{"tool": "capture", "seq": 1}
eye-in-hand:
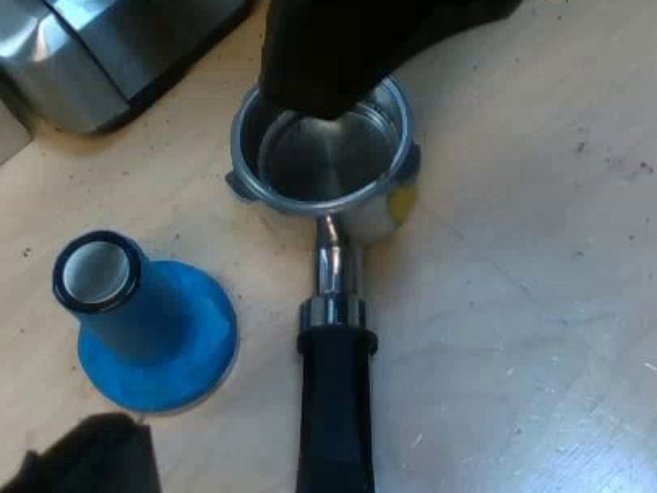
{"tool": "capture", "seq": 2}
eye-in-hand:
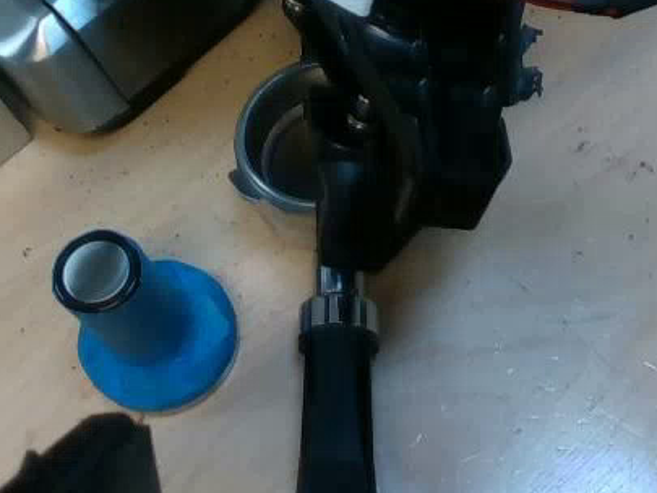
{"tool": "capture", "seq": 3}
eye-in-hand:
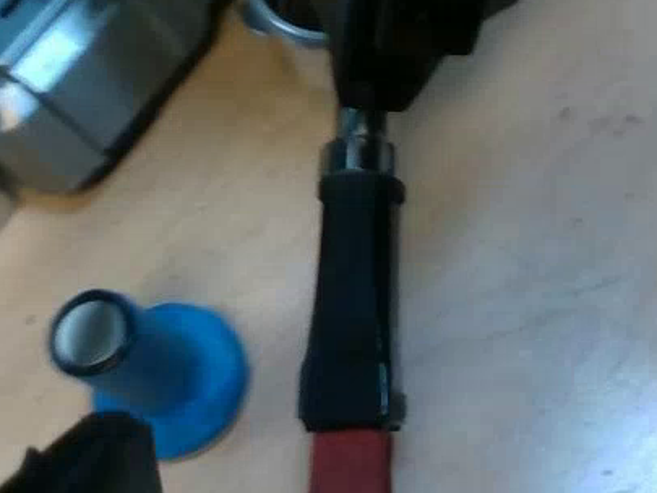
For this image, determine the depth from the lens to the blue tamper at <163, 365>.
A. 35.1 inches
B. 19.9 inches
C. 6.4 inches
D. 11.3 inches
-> D.
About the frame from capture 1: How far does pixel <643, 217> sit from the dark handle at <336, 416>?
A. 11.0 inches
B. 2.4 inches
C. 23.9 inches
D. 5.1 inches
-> D.
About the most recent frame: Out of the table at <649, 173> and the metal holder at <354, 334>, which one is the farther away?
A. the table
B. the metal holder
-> A.
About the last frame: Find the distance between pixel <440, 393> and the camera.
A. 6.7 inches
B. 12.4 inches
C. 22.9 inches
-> B.
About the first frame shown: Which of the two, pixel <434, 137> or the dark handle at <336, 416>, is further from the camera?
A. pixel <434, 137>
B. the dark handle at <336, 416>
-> A.
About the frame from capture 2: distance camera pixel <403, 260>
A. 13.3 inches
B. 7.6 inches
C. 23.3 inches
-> A.
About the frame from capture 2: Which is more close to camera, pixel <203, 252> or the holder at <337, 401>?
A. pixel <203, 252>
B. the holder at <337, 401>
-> B.
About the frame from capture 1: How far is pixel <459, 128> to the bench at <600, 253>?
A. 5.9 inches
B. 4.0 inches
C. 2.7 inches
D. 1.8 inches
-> C.
